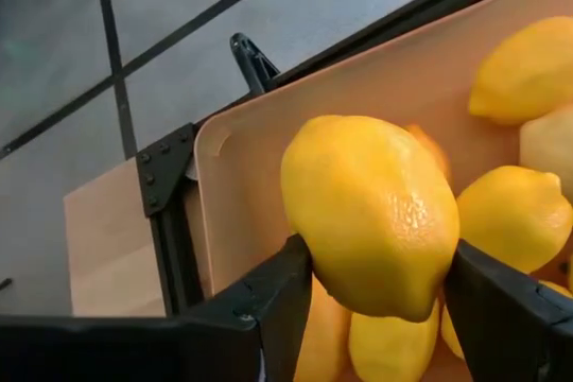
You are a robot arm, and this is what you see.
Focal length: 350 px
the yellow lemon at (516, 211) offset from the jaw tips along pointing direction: 2.0 inches
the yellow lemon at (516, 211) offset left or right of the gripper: right: 2.9 inches
